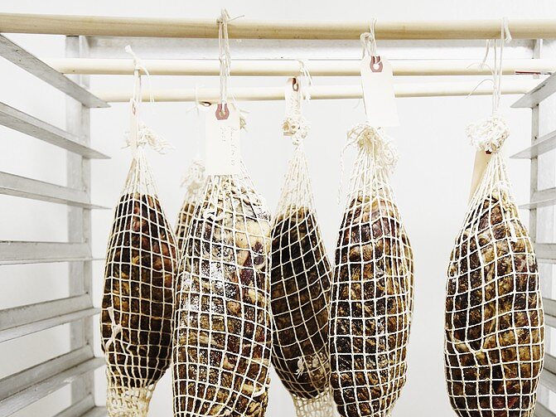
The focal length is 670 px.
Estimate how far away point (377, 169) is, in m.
0.547
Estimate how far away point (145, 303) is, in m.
0.596
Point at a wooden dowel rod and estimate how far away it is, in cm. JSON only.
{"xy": [282, 26], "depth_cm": 56.6}
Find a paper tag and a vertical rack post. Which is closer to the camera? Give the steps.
Paper tag: pixel (379, 92), depth ≈ 52.6 cm
Vertical rack post: pixel (83, 269), depth ≈ 79.0 cm
Comparison: 52.6 < 79.0
Closer to the camera: paper tag
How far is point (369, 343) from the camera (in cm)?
51.2
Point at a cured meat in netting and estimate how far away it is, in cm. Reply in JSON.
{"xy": [495, 327], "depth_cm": 51.2}
